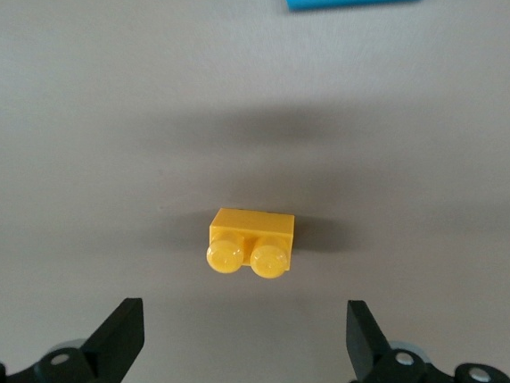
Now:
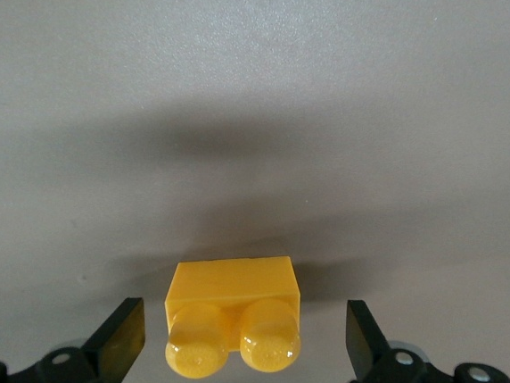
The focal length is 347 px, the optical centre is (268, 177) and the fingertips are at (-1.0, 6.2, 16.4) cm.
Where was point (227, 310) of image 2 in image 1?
[246, 239]
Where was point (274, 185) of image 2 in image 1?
[292, 164]
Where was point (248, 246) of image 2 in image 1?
[267, 204]
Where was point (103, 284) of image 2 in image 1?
[172, 213]
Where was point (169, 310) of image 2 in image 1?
[212, 231]
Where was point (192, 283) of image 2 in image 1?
[227, 219]
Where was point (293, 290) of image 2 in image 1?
[289, 233]
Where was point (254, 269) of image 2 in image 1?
[268, 218]
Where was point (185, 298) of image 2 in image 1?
[222, 226]
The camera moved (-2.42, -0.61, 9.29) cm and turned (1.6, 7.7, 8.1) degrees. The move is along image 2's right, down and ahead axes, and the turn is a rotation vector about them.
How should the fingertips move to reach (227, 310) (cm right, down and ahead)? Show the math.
In image 1: (246, 239)
Lens distortion: small
Corrected for the turn = (246, 239) rotated by (-1.6, -7.7, -8.1) degrees = (208, 256)
Shift in y = 256 - 310 = -54 px
Pixels from centre = 256 - 177 = 79 px
Depth = (focal length * move down - pixels from centre * move ahead) / shift = (347 * (-0.61) - 79 * 9.29) / (-54) = (-211.67 - 733.91) / (-54) = -945.58 / (-54) = 17.5 cm
Right of the camera = (x - centre x) * depth / focal length = (227 - 268) * 17.5 / 347 = -2.1 cm
Down from the camera = (y - centre y) * depth / focal length = (310 - 177) * 17.5 / 347 = 6.7 cm
From the fingertips = (right, down, depth) - fingertips = (-2.1, 6.7, 17.5) - (-1.0, 6.2, 16.4) = (-1.1, 0.5, 1.1) cm
Is that point where the fingertips would close? maybe
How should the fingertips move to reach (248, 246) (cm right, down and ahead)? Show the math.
In image 1: (267, 204)
Lens distortion: small
Corrected for the turn = (267, 204) rotated by (-1.6, -7.7, -8.1) degrees = (225, 217)
Shift in y = 217 - 246 = -29 px
Pixels from centre = 217 - 177 = 40 px
Depth = (focal length * move down - pixels from centre * move ahead) / shift = (347 * (-0.61) - 40 * 9.29) / (-29) = (-211.67 - 371.6) / (-29) = -583.27 / (-29) = 20.1 cm
Right of the camera = (x - centre x) * depth / focal length = (248 - 268) * 20.1 / 347 = -1.2 cm
Down from the camera = (y - centre y) * depth / focal length = (246 - 177) * 20.1 / 347 = 4.0 cm
From the fingertips = (right, down, depth) - fingertips = (-1.2, 4.0, 20.1) - (-1.0, 6.2, 16.4) = (-0.2, -2.2, 3.7) cm
Is that point where the fingertips would close? no
